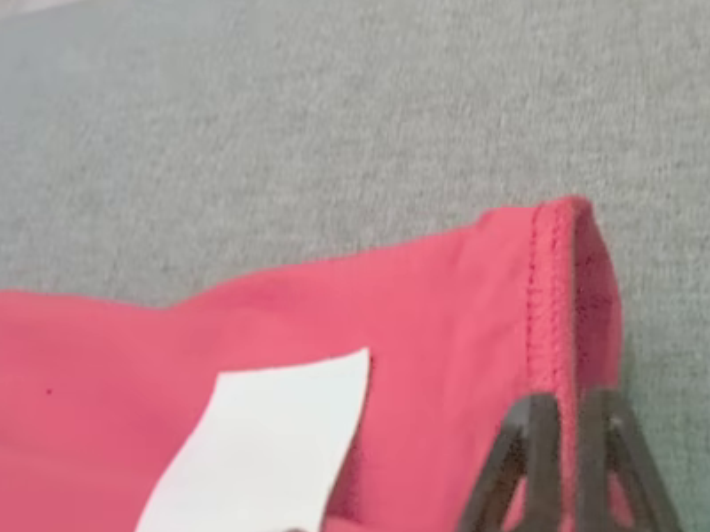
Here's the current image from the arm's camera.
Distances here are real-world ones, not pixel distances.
What's the distance between pixel <693, 469> and pixel <151, 424>? Reply in plain English.
Approximately 9.3 centimeters.

What's the distance between pixel <123, 210> and pixel <194, 391>? Reply in plain English.
Approximately 9.8 centimeters.

What's the distance between pixel <402, 119> and pixel <433, 144>? Reply in plain English.
Approximately 1.4 centimeters.

Looking at this photo, is pixel <194, 391> farther from the camera than pixel <78, 155>?
No

Which one is deeper in the image, pixel <151, 424> or pixel <123, 210>? Reply in plain English.
I think pixel <123, 210>.

How far is pixel <433, 144> from me, looking through this camera? Reply in plain English.
21.2 centimeters.

